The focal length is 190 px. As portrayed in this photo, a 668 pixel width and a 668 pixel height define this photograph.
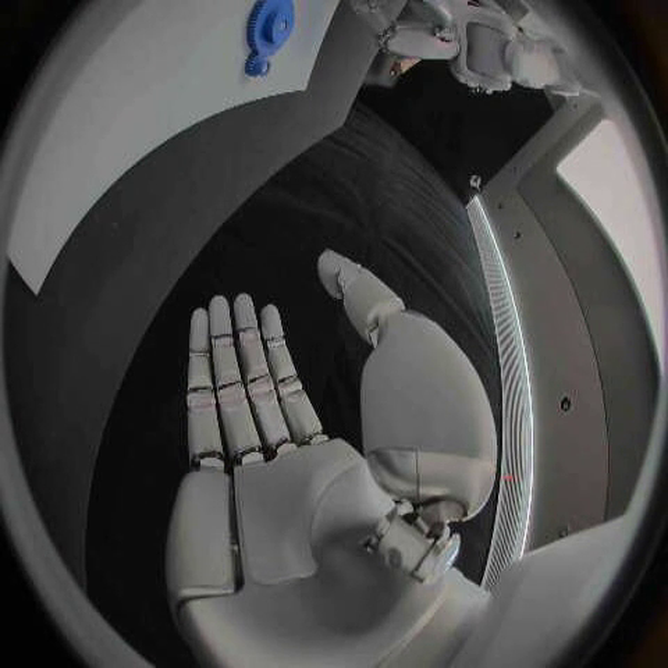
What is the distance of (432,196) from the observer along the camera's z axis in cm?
140.2

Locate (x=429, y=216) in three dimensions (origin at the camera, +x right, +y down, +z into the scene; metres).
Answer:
(0.762, -0.710, 1.204)

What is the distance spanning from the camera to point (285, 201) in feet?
2.234

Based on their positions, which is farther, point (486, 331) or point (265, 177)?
point (486, 331)

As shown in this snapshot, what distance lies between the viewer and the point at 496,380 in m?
0.975

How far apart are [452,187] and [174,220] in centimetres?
319.7

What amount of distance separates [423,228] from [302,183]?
819mm

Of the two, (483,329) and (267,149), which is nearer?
(267,149)

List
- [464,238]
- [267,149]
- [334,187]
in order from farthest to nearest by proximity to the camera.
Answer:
[464,238] → [334,187] → [267,149]

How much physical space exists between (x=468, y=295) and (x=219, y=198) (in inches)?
56.78

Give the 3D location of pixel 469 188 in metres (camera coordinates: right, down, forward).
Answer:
(2.172, -1.788, 2.084)

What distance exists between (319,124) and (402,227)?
751mm

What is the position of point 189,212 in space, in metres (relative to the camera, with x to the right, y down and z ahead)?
(-0.162, -0.113, 0.167)

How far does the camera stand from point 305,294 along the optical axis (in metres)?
0.588

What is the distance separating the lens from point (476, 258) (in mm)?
1496

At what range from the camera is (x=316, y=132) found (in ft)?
1.276

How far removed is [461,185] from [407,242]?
2.391 metres

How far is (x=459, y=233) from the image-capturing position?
144.9cm

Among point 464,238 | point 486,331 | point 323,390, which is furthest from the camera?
point 464,238

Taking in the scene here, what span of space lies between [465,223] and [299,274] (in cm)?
220.3

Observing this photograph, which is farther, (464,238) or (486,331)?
(464,238)

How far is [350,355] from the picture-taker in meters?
0.581

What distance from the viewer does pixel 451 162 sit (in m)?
1.880
